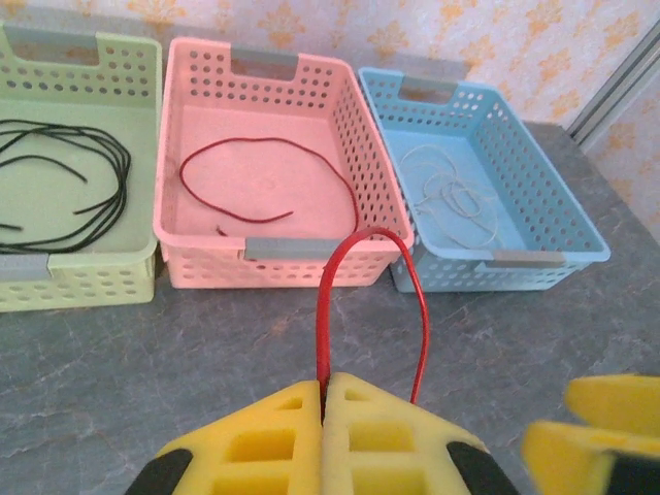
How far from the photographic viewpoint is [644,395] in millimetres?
196

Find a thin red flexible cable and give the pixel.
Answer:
(323, 309)

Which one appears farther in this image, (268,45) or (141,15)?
(268,45)

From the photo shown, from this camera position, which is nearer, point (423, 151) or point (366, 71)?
point (366, 71)

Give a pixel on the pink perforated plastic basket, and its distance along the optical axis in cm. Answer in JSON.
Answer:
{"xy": [278, 249], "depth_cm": 30.4}

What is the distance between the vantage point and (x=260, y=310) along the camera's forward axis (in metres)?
0.36

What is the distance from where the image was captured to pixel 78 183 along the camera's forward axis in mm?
397

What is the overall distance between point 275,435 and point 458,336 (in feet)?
1.18

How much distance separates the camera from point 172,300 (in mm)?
351

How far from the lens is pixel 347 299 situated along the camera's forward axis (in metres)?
0.39

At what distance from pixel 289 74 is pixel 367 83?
0.10m

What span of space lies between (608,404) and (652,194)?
59.7 centimetres

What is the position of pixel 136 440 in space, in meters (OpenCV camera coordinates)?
(-0.132, 0.135, 0.283)

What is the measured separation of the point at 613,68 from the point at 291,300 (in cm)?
66.2

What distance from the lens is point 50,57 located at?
0.42 m

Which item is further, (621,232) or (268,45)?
(621,232)

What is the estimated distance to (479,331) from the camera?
40.7 cm

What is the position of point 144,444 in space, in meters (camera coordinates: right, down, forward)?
(-0.126, 0.138, 0.282)

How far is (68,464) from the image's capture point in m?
0.27
